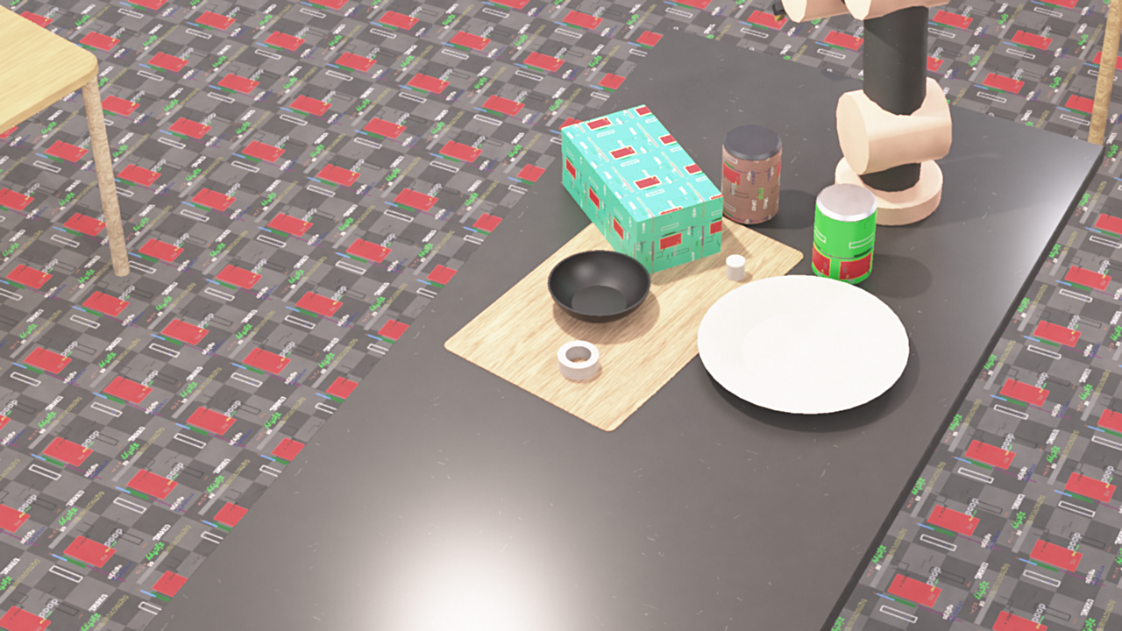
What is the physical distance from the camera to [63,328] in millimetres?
4207

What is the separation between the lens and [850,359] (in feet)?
9.265

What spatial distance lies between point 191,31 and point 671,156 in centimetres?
217.3

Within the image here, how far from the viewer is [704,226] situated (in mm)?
2948

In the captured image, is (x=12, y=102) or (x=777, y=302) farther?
(x=12, y=102)

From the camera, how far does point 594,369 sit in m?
2.811

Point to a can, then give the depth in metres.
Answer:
(844,233), 2.880 metres

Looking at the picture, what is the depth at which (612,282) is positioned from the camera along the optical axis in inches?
115.57

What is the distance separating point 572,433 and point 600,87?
2098 mm

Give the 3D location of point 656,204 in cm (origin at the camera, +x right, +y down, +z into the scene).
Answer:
(11.8, -13.7, 291.8)

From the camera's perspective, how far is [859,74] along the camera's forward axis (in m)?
4.775

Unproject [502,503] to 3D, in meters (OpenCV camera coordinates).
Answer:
(-0.065, 0.211, 2.656)

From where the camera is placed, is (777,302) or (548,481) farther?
(777,302)

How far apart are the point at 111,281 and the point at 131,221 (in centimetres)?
17.8

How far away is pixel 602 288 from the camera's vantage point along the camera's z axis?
2932 mm

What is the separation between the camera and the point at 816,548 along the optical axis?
8.517 ft

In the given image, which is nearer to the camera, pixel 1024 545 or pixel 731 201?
pixel 731 201

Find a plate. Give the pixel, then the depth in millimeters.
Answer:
(803, 343), 2847 millimeters

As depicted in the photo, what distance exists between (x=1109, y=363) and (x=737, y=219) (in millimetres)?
1308
